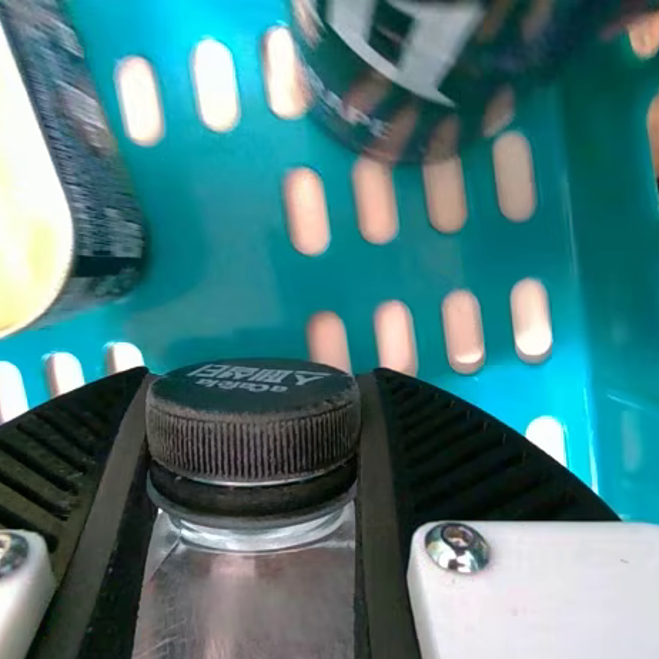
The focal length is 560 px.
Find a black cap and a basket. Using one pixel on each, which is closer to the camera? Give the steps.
Black cap: pixel (246, 434), depth ≈ 9.0 cm
Basket: pixel (568, 357), depth ≈ 14.6 cm
Compare the depths: 9.0 < 14.6
Closer to the camera: black cap
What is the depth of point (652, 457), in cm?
12.8
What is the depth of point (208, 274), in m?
0.15
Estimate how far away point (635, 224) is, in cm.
12.1
